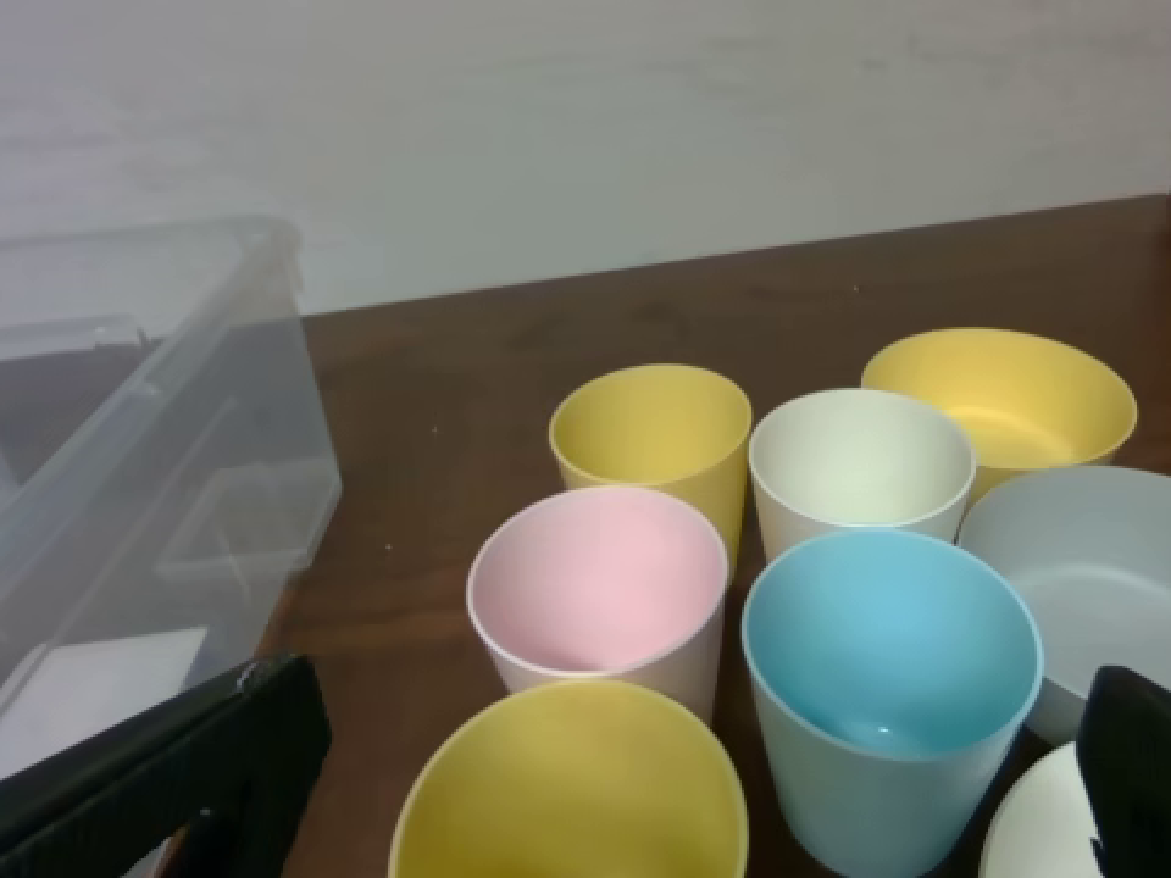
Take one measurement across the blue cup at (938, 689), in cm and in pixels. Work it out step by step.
Real size: about 7.1 cm
Edge pixels: (761, 728), (1040, 667)
Size in the image = sqrt((1040 - 761)^2 + (728 - 667)^2) = 286 px
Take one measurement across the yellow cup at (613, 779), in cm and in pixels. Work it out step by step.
Real size: about 7.2 cm
Edge pixels: (418, 779), (737, 779)
Size in the image = 737 - 418 = 319 px
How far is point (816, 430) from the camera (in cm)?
30.3
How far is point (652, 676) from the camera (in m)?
0.207
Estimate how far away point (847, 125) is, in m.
0.592
